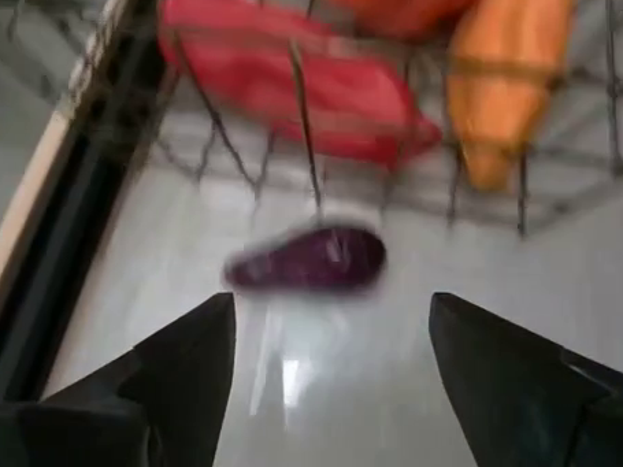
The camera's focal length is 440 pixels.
distance the spot at (x=333, y=121) and the spot at (x=245, y=71)
In mm, please.
39
What distance separates the spot at (x=245, y=71) from the camera in mm?
165
Tell me the distance from the viewpoint to the spot at (x=44, y=307). In mm, please.
149
Give me the range from the camera to the spot at (x=285, y=337). In mm, please.
155
What depth would a depth sensor at the camera report for the spot at (x=21, y=336) in mm?
144
I need to know: is the spot at (x=333, y=121) over 370 millimetres from the camera? Return a boolean.
false
Checking: how far is the spot at (x=208, y=285) from my camera right now in mm?
163
